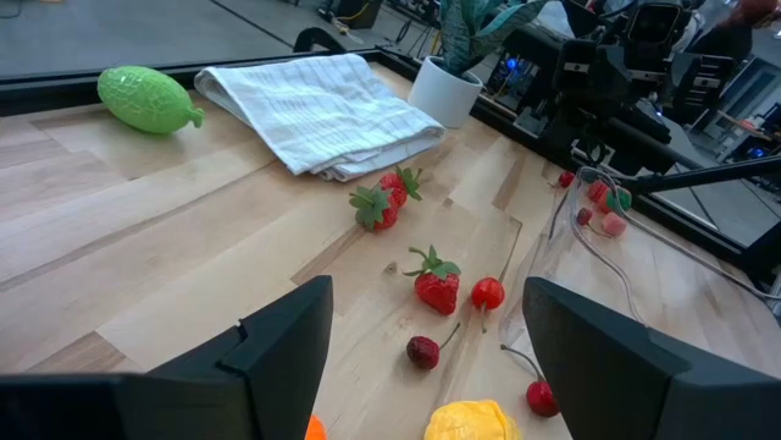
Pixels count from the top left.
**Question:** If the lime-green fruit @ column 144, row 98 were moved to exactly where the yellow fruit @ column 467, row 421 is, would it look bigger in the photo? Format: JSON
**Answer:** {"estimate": "yes"}

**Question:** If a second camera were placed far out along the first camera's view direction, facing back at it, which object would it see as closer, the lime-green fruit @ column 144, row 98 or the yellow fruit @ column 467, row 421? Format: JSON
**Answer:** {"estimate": "the lime-green fruit"}

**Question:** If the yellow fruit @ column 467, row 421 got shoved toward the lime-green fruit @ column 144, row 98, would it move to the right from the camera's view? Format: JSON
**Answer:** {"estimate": "no"}

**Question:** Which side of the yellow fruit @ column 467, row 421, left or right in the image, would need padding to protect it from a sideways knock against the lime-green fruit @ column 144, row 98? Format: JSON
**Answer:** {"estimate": "left"}

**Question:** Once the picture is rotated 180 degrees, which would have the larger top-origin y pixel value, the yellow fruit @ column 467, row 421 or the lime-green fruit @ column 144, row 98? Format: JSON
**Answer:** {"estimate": "the lime-green fruit"}

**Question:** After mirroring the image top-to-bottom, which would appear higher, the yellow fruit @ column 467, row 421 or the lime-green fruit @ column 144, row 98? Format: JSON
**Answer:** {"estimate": "the yellow fruit"}

